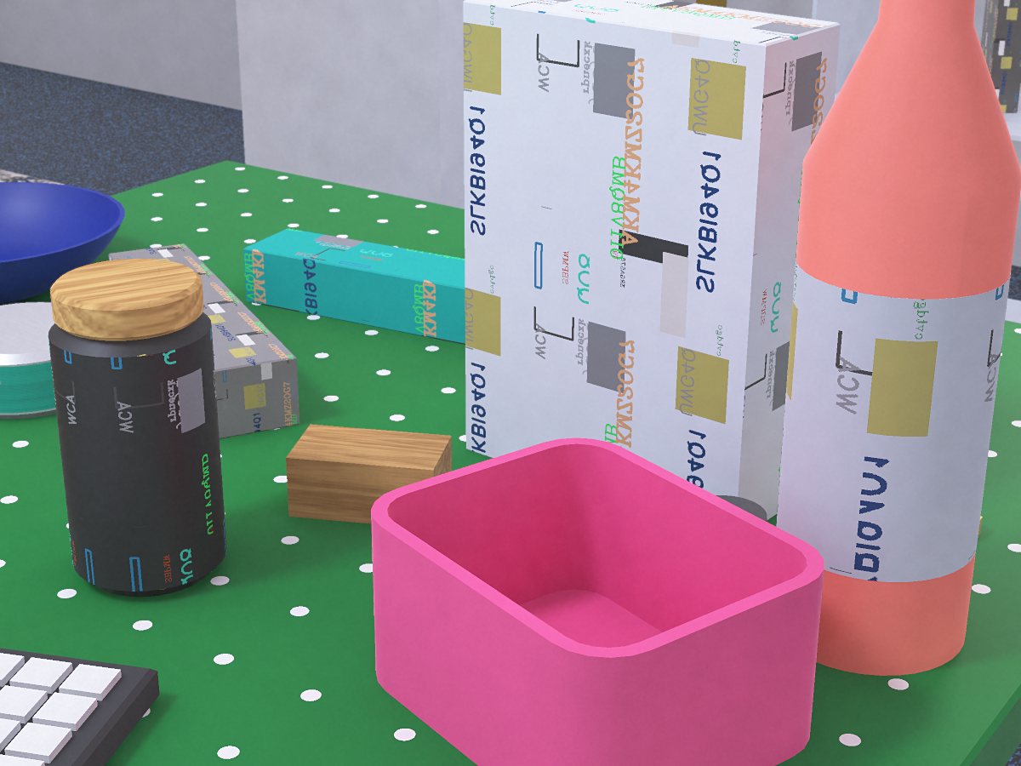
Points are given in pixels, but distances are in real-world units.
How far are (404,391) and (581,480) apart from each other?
0.236 m

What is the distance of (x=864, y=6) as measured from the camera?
7.511 feet

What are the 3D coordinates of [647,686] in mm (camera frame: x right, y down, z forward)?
(43, 94, 522)

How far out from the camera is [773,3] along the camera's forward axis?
3636 mm

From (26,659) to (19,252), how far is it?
521 mm

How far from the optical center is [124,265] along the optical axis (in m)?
0.674

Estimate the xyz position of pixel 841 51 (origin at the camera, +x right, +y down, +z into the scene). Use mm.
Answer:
(448, -448, 2267)

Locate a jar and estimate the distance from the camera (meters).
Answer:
(138, 425), 0.648 meters

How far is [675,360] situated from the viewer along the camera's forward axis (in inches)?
28.26

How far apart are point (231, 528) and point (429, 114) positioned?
5.690 feet

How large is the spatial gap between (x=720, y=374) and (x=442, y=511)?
145mm

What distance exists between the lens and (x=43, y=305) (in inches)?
35.47

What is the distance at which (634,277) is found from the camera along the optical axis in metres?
0.718

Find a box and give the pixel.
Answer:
(637,227)

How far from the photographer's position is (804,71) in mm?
673

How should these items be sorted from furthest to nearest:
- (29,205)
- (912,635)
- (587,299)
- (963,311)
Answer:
(29,205)
(587,299)
(912,635)
(963,311)

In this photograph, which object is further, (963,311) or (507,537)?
(507,537)

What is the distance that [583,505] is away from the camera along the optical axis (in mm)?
669
